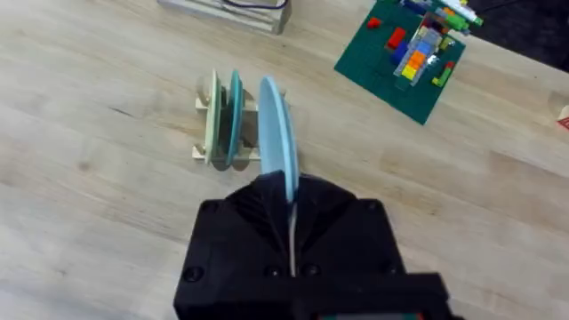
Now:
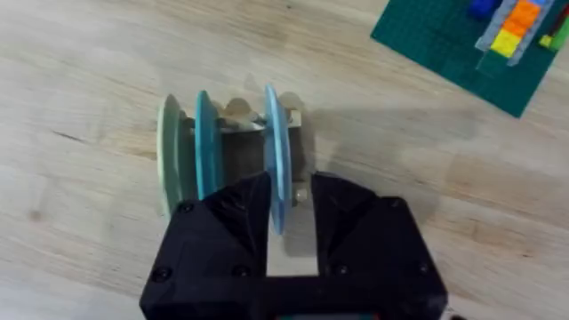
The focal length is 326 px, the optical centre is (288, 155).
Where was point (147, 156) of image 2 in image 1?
[178, 129]
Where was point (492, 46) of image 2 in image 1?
[402, 73]
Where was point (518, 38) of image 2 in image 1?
[415, 70]
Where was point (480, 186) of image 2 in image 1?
[402, 166]
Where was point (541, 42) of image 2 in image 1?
[433, 81]
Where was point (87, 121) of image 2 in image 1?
[137, 102]
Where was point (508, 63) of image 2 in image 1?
[411, 83]
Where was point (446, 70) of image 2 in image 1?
[380, 93]
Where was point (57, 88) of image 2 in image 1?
[118, 78]
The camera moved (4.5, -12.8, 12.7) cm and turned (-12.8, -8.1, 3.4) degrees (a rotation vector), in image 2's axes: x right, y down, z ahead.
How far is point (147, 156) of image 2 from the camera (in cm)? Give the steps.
Same point in image 1: (178, 129)
Lens distortion: small
Corrected for the turn = (178, 129) rotated by (12.8, 8.1, -3.4) degrees = (221, 61)
Parallax in y = 61 − 156 = -95 px
Pixels from centre = 61 − 155 = -94 px
Depth = (focal length × move down − pixels from centre × move ahead) / parallax = (326 × (-12.8) − (-94) × 12.7) / (-95) = (-4172.8 − (-1193.8)) / (-95) = -2979 / (-95) = 31.4 cm
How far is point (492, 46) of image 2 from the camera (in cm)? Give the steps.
Same point in image 1: (402, 73)
Lens distortion: small
Corrected for the turn = (402, 73) rotated by (12.8, 8.1, -3.4) degrees = (462, -29)
Parallax in y = -29 − 46 = -75 px
Pixels from centre = -29 − 155 = -184 px
Depth = (focal length × move down − pixels from centre × move ahead) / parallax = (326 × (-12.8) − (-184) × 12.7) / (-75) = (-4172.8 − (-2336.8)) / (-75) = -1836 / (-75) = 24.5 cm
